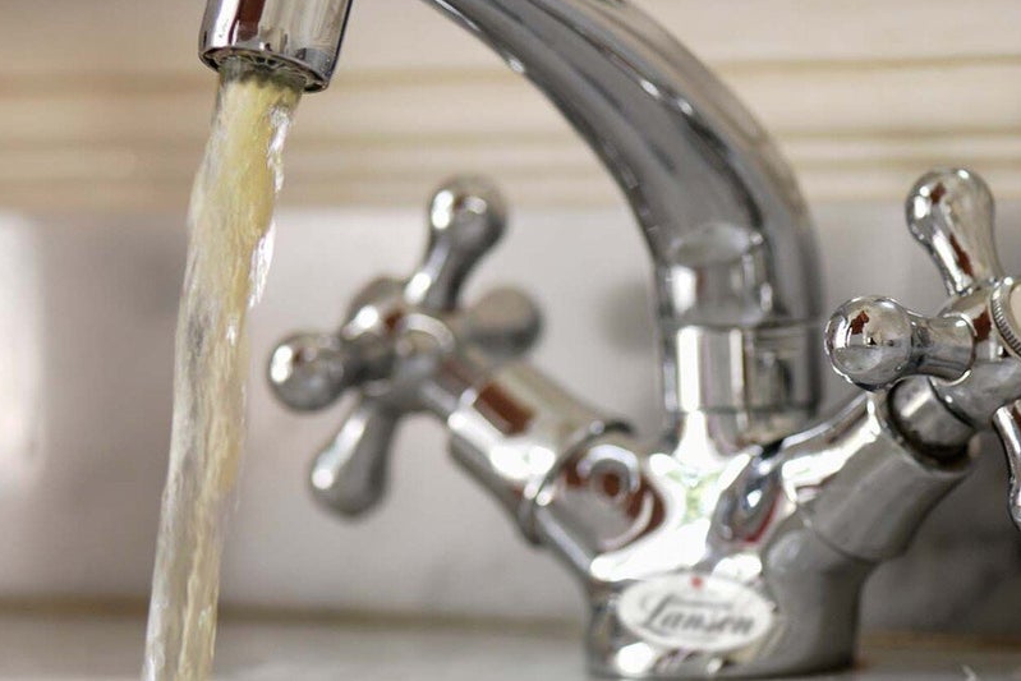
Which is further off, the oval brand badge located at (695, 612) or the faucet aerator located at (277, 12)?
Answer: oval brand badge
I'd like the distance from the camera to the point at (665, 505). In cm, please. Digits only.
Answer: 52.6
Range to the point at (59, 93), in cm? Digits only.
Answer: 64.7
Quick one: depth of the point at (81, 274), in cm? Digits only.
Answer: 62.9
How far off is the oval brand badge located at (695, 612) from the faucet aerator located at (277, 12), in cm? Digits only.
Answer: 15.2
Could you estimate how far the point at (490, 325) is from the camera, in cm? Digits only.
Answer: 57.1
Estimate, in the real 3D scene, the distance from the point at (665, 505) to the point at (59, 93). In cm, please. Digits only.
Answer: 20.5
